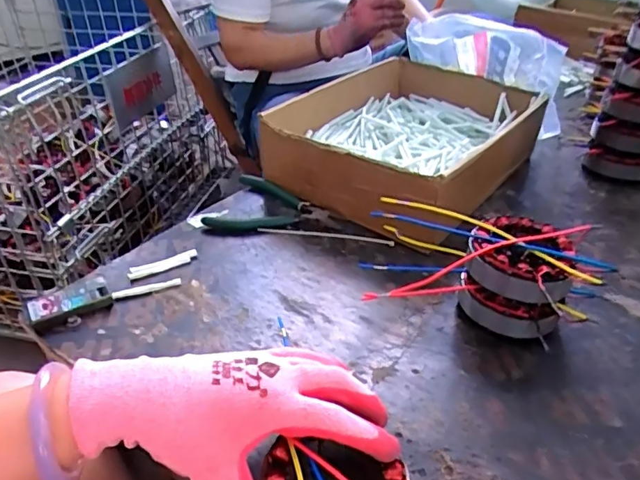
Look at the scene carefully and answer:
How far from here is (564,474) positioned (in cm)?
34.6

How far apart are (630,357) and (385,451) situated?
26.0 centimetres

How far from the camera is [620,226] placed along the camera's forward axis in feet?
1.941

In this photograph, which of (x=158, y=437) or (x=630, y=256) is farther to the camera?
(x=630, y=256)

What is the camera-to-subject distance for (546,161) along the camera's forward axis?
2.405ft

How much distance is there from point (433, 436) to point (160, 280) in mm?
288

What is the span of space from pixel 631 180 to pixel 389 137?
32.0 cm

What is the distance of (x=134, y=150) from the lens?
1.193 meters

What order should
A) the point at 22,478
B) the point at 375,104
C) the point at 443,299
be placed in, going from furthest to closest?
the point at 375,104 → the point at 443,299 → the point at 22,478

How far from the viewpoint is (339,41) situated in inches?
36.18

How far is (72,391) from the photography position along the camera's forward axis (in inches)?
10.87

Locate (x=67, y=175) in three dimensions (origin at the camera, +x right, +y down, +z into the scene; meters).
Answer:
(-0.623, -0.160, 1.279)

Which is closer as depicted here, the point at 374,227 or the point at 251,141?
the point at 374,227

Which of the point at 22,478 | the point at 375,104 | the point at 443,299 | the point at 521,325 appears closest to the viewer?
the point at 22,478

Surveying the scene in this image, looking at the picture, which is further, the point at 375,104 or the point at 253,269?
the point at 375,104

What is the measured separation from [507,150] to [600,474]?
0.369 meters

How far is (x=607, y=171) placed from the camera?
0.673 metres

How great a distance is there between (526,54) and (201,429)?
642 mm

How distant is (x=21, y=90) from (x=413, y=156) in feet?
2.066

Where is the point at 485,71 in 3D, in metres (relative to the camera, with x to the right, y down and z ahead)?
(0.254, -0.259, 0.795)

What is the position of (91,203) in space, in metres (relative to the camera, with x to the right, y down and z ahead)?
(-0.427, -0.069, 0.972)

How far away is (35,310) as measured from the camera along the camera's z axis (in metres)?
0.451

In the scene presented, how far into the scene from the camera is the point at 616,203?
0.635m
